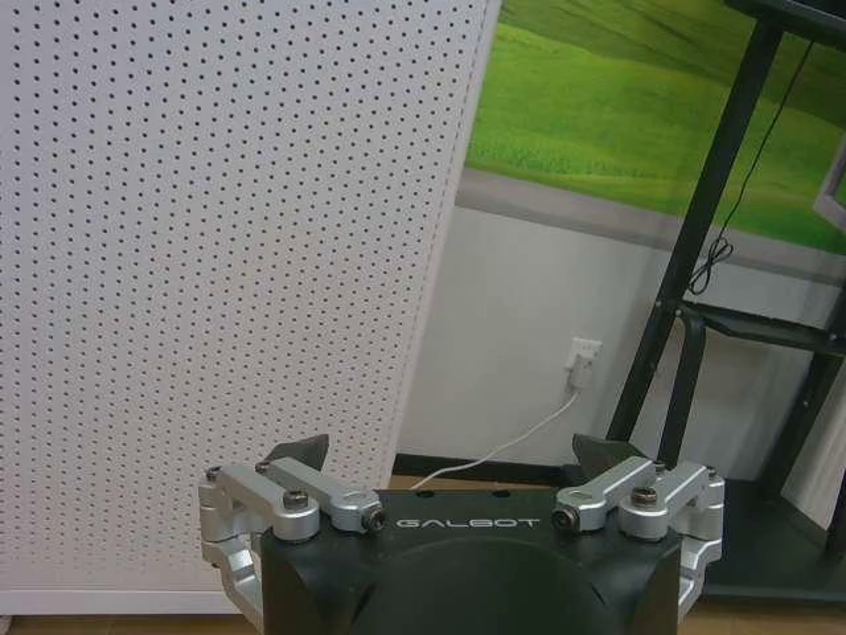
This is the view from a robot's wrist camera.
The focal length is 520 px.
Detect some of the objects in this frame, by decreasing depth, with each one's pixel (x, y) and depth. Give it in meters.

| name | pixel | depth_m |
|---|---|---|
| white wall socket | [588, 348] | 1.320 |
| white plug | [583, 353] | 1.316 |
| black cable | [721, 249] | 1.288 |
| black metal rack | [772, 550] | 1.224 |
| white perforated board | [222, 224] | 0.601 |

